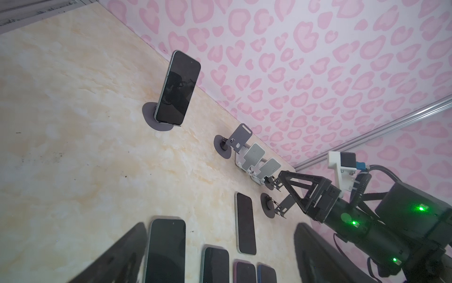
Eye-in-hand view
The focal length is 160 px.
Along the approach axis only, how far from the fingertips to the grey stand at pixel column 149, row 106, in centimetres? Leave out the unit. 33.8
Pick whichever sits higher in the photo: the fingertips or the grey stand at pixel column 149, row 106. the grey stand at pixel column 149, row 106
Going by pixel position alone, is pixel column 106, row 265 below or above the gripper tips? below
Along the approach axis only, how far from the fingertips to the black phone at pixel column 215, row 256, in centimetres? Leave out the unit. 13.2
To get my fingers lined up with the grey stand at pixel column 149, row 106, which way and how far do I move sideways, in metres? left 0.182
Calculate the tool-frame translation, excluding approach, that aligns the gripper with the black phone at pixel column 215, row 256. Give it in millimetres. left 11, then down 267
